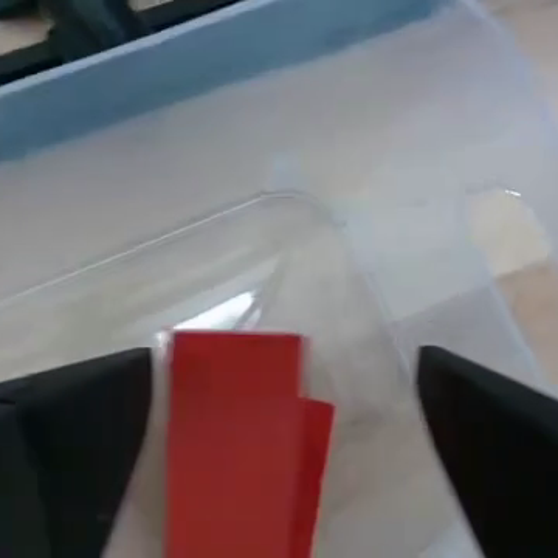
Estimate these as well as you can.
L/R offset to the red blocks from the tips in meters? 0.011 to the left
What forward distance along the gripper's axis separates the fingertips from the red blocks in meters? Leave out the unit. 0.014
